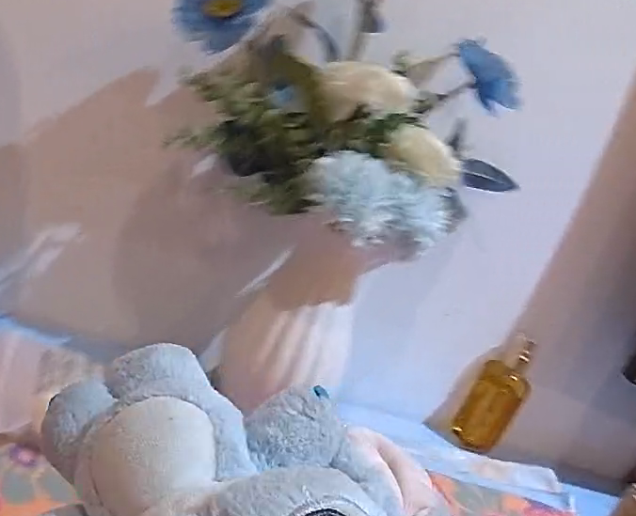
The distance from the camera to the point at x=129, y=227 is 45.2 cm.
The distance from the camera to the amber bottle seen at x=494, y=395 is 57.7 cm.
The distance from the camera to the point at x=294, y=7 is 42.9 cm.
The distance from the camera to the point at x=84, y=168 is 42.8 cm.
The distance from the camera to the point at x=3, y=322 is 40.4 cm.
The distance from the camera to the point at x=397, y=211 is 37.4 cm.
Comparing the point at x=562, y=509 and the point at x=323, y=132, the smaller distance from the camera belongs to the point at x=323, y=132.
